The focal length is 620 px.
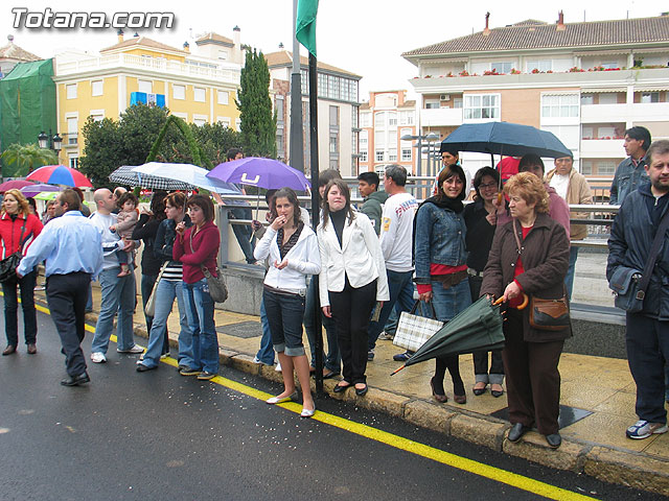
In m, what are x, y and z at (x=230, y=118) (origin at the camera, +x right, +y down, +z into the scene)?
(-11.27, -14.32, 67.56)

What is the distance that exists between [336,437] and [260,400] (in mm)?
1146

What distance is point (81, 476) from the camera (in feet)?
13.3

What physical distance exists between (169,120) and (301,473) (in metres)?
7.63

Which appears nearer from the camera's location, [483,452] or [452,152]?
[483,452]

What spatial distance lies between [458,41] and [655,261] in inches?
2432

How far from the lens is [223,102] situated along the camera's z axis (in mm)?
66500

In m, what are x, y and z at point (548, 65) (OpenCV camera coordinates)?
(20.21, -17.54, 58.97)

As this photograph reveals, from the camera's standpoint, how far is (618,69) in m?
53.7

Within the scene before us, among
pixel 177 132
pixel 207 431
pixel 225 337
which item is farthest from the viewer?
pixel 177 132

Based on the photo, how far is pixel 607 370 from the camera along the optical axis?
19.4 ft

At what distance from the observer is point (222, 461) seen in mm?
4273

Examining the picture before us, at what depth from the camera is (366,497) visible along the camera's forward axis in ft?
12.2

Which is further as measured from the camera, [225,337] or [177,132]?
[177,132]

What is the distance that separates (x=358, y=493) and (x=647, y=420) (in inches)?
83.4

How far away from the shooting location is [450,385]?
5.61m

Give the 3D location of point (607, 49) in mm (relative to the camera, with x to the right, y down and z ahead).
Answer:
(24623, -18126, 56188)

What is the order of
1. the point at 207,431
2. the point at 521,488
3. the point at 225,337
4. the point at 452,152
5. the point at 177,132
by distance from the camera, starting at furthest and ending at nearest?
the point at 177,132, the point at 225,337, the point at 452,152, the point at 207,431, the point at 521,488

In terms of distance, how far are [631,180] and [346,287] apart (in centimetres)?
334

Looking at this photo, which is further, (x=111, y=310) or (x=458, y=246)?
(x=111, y=310)

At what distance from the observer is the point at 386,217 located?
20.7 ft

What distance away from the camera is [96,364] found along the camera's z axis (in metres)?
6.92

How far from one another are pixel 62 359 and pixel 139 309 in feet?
8.96
